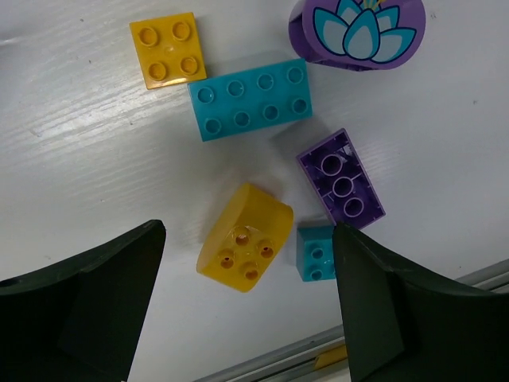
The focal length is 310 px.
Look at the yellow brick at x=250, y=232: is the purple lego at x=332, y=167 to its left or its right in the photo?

right

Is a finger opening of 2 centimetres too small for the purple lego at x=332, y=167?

yep

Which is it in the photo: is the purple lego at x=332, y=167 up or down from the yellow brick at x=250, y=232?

up

